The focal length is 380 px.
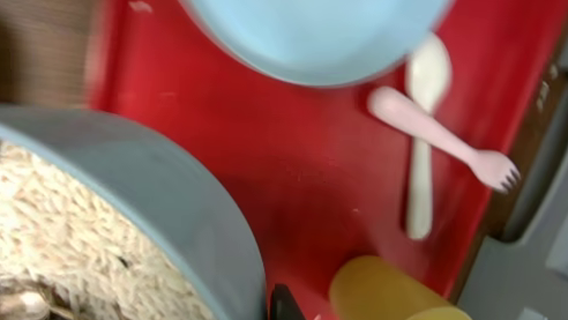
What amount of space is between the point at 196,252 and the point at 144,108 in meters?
0.18

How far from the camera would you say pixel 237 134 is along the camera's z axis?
0.24m

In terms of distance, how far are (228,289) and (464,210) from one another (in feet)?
0.96

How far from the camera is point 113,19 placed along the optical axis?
0.654ft

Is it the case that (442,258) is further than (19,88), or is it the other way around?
(442,258)

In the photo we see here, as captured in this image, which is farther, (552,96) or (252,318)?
(552,96)

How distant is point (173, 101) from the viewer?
0.23 metres

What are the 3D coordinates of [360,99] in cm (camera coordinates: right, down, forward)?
(5.3, -4.2, 26.4)

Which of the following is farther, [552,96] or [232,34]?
[552,96]

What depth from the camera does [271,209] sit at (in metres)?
0.27

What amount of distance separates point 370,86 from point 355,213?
0.311 ft

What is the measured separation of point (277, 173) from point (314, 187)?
0.03m

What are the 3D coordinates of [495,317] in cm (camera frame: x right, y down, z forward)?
(18.1, 13.4, 32.3)

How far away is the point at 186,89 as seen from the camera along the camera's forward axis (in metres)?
0.23

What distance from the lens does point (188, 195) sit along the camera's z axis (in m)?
0.08

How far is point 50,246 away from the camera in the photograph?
0.10 meters

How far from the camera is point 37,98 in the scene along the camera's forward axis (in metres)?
0.20
